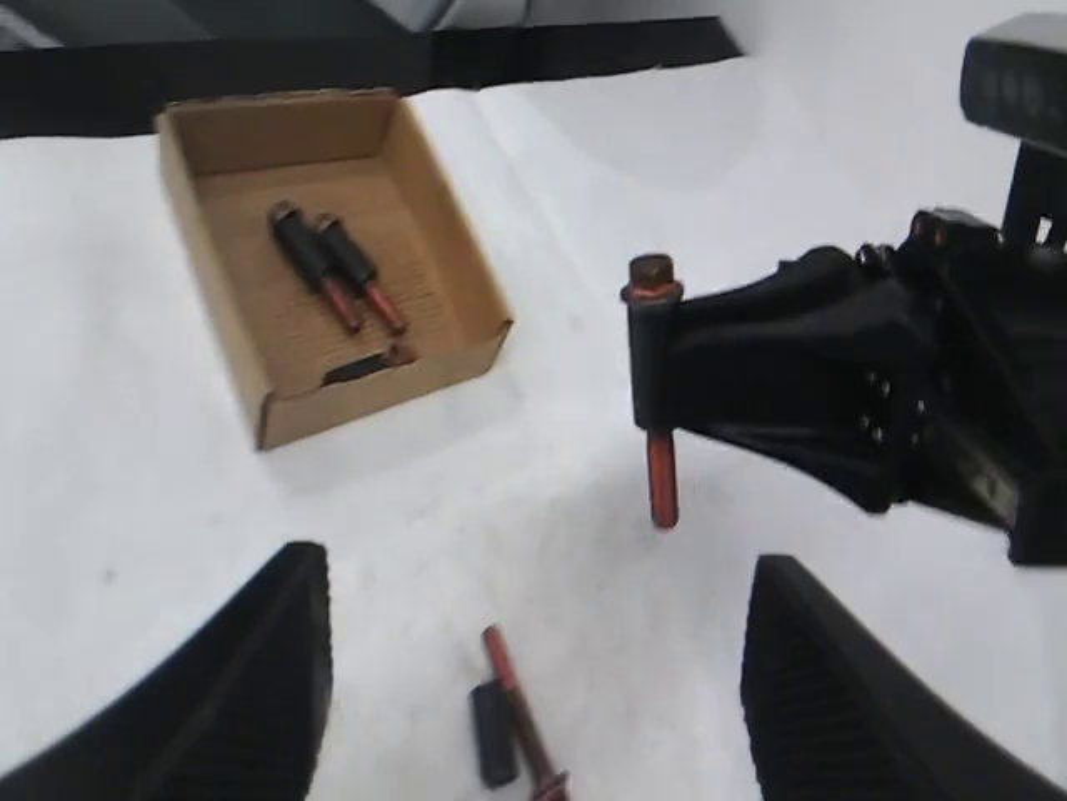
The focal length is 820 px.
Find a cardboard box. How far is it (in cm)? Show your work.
Position in the image: (385, 381)
Endpoints: (282, 95), (392, 406)
Size in pixels = sqrt((392 - 282)**2 + (406 - 95)**2) = 330 px
Actual size ~ 17.7 cm
Distance from the camera = focal length * actual size / size in pixels = 820 * 17.7 / 330 = 44.0 cm
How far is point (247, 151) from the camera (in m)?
0.455
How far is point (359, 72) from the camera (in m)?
0.574
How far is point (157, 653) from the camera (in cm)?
8.7
